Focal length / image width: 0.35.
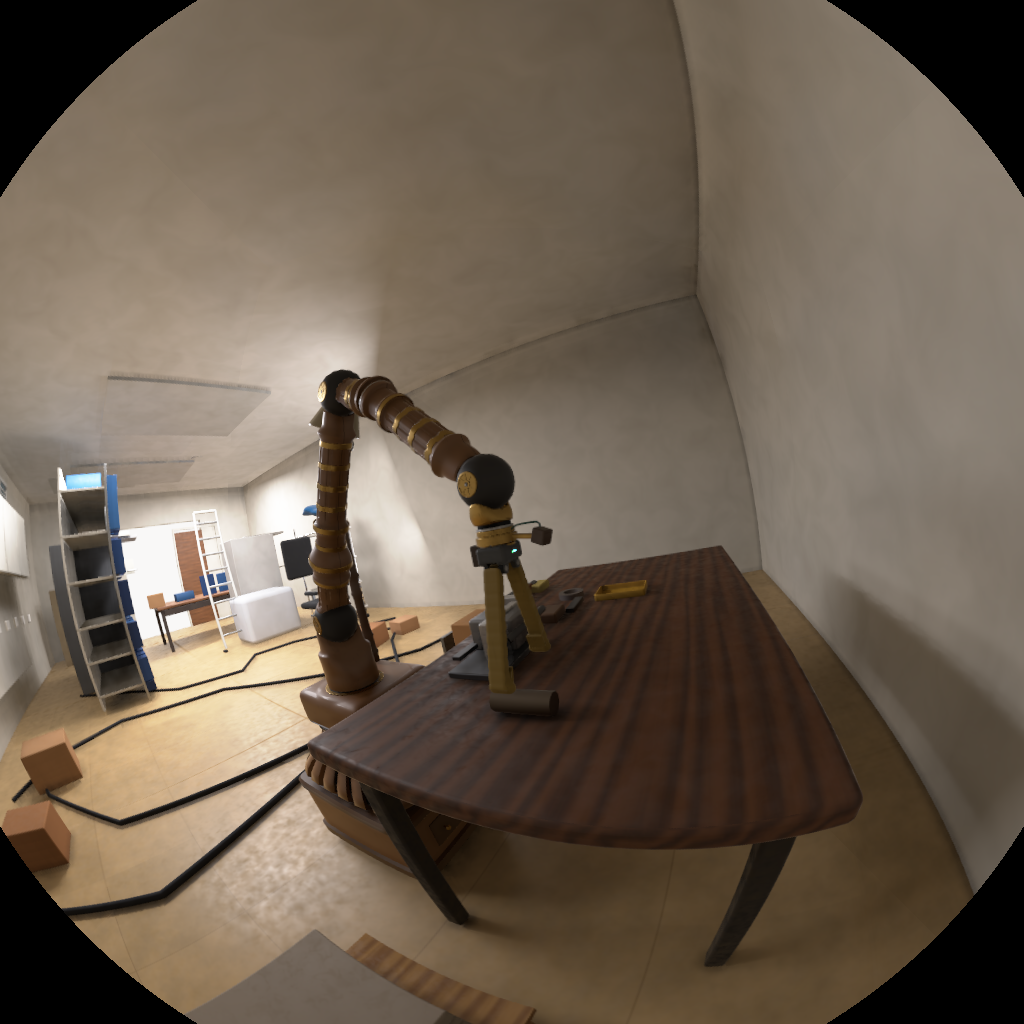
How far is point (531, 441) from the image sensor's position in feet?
14.15

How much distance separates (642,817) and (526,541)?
4.17 meters

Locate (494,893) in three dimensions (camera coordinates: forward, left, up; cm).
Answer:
(68.4, 5.5, -120.2)

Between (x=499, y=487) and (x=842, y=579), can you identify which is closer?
(x=499, y=487)

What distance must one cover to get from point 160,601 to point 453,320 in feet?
20.27

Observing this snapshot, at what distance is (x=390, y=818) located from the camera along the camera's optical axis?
546 millimetres

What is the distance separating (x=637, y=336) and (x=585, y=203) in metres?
2.00

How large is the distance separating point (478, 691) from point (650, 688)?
1.188 ft

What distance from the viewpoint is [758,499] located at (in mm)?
3103

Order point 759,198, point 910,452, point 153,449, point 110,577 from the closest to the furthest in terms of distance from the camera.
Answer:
point 910,452
point 759,198
point 110,577
point 153,449

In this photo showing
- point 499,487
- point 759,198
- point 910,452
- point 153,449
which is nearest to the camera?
point 499,487

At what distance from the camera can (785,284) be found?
3.960ft

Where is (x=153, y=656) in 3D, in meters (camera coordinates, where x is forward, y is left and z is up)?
(3.454, 5.812, -2.343)

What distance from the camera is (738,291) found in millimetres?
1937

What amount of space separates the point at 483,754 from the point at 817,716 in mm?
514

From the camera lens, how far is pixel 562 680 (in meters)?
0.70

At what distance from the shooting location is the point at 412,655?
10.459ft

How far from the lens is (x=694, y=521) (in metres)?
3.59

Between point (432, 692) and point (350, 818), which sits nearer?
point (432, 692)

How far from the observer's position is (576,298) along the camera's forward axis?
3274mm

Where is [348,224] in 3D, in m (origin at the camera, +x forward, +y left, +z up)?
(1.657, 1.060, 1.864)

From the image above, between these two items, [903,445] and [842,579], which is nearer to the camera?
[903,445]

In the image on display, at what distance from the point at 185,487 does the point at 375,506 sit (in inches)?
215.55
